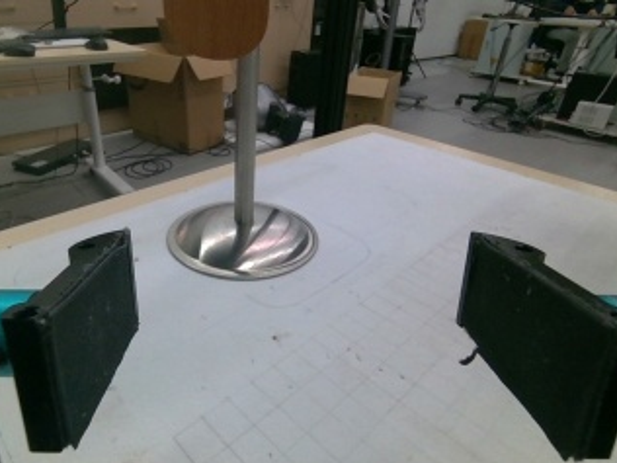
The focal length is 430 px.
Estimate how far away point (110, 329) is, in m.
0.085
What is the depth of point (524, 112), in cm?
340.2
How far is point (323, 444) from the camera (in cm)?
23.6
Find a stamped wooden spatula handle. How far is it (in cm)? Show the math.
Position in the image: (217, 28)
Opposite edges: (168, 30), (264, 30)
Size in the image = 264 - 168 = 96 px
Physical size: about 6.3 cm
Depth = focal length * physical size / size in the image = 430 * 6.3 / 96 = 28.2 cm
